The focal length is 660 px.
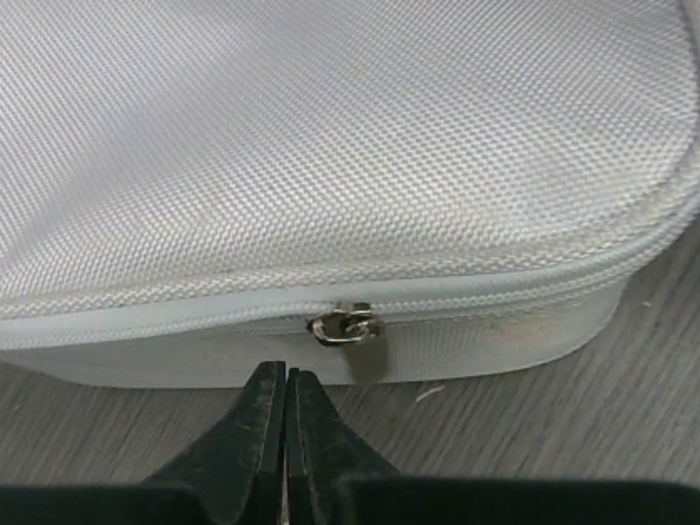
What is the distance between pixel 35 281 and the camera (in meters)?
0.147

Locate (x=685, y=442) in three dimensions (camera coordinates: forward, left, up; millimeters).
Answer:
(191, -95, -51)

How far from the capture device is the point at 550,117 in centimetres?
13.0

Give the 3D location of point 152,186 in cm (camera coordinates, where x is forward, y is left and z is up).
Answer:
(14.8, 4.5, 1.7)

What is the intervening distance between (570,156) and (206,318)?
0.255ft

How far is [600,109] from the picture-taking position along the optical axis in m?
0.129

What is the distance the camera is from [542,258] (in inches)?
4.79

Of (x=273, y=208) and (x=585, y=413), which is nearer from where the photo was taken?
(x=273, y=208)

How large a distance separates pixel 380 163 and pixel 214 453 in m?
0.071

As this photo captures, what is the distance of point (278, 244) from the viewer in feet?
0.451

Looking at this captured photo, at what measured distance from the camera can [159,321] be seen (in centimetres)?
13.6

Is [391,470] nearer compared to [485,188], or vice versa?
[391,470]

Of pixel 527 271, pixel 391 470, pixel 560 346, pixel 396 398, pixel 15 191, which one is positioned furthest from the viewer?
pixel 396 398

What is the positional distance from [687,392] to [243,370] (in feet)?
0.425

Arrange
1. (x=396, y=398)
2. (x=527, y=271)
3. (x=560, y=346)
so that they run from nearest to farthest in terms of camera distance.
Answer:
1. (x=527, y=271)
2. (x=560, y=346)
3. (x=396, y=398)

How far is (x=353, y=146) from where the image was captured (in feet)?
0.456

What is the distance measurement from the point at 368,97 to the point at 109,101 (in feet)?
0.216

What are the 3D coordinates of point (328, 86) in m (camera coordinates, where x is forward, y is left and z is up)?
(0.147, 0.005, 0.039)

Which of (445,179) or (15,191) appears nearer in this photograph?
(445,179)

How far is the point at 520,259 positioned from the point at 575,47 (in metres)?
0.046

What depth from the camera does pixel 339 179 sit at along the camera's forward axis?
0.449ft

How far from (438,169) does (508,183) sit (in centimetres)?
1.4

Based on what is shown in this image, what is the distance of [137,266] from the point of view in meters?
0.143
